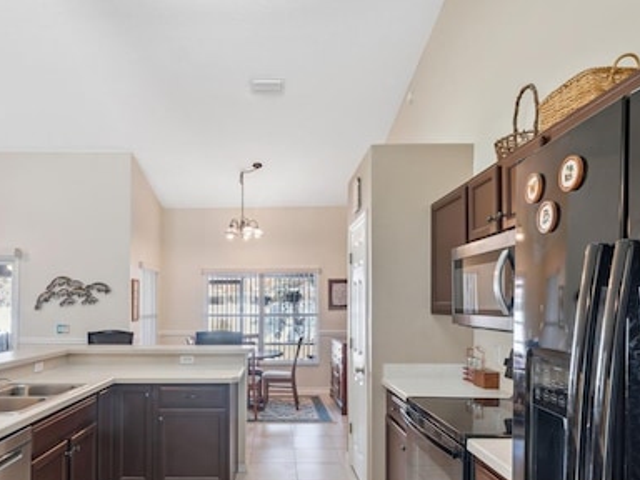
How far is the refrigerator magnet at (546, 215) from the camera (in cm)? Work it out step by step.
Edge pixels: (546, 200), (546, 234)
Physical size ~ 7.5 cm
Size in the image = 234 - 200 = 34 px
Focal length ~ 460 px
Depth = focal length * physical size / size in the image = 460 * 7.5 / 34 = 101.5 cm
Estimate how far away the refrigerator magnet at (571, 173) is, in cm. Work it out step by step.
Edge pixels: (571, 154), (571, 191)
Physical size ~ 7.6 cm
Size in the image = 191 - 154 = 37 px
Depth = focal length * physical size / size in the image = 460 * 7.6 / 37 = 94.5 cm
